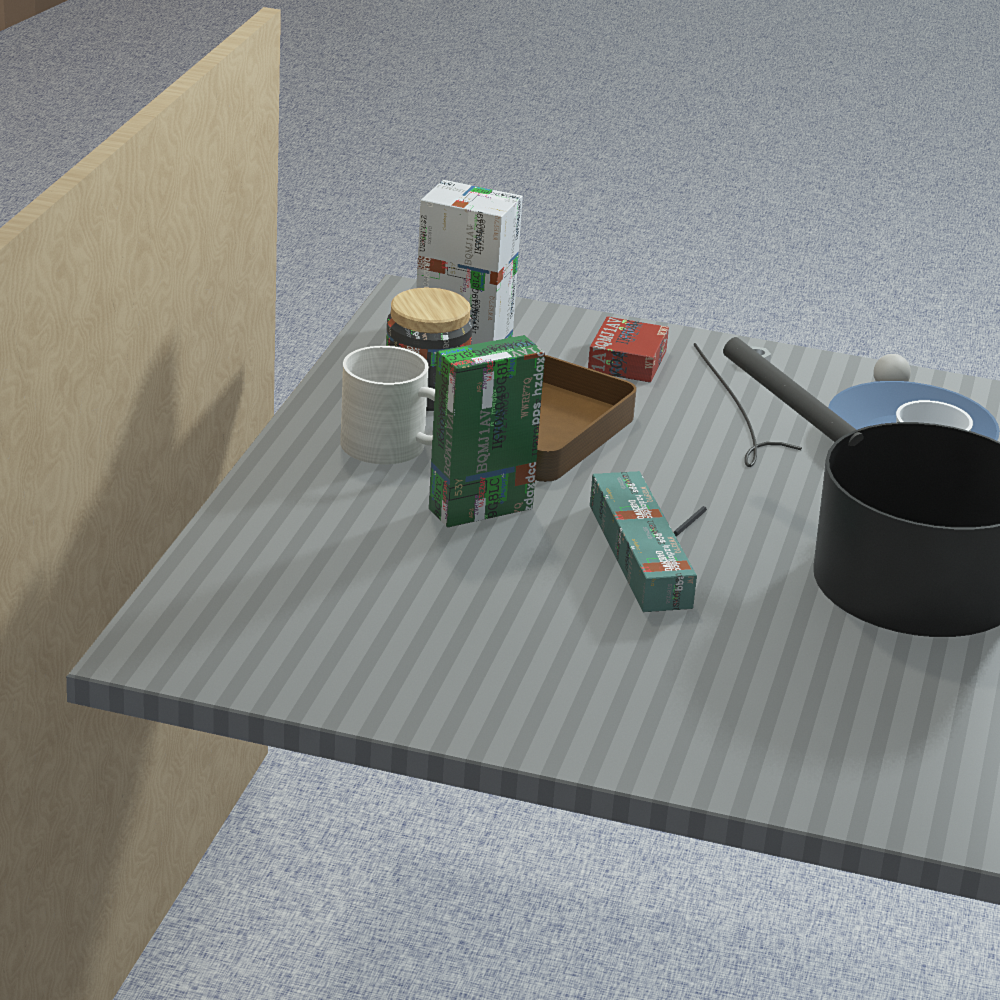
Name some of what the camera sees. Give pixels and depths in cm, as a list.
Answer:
- box (485, 430): 227.1 cm

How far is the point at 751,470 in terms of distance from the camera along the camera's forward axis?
244.0cm

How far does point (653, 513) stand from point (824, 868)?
932 mm

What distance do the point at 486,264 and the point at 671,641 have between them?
0.580 metres

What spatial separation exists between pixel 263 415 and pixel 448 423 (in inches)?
27.05

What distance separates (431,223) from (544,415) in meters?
0.244

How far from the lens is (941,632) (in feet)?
7.176

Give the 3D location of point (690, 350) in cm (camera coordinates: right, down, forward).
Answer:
(21.0, -16.4, 267.0)

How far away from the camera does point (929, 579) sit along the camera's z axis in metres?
2.158

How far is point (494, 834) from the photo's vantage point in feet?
10.070

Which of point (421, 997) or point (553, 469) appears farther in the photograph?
point (421, 997)

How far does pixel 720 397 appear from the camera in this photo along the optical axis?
257.6 centimetres

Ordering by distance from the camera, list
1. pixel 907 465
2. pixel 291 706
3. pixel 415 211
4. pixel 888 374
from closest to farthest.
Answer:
1. pixel 291 706
2. pixel 907 465
3. pixel 888 374
4. pixel 415 211

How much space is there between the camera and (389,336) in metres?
2.489

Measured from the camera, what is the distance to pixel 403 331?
2469 millimetres

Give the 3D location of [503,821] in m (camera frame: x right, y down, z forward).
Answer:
(0.004, 0.410, 3.094)

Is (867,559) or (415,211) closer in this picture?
(867,559)

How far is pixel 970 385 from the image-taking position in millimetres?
2637
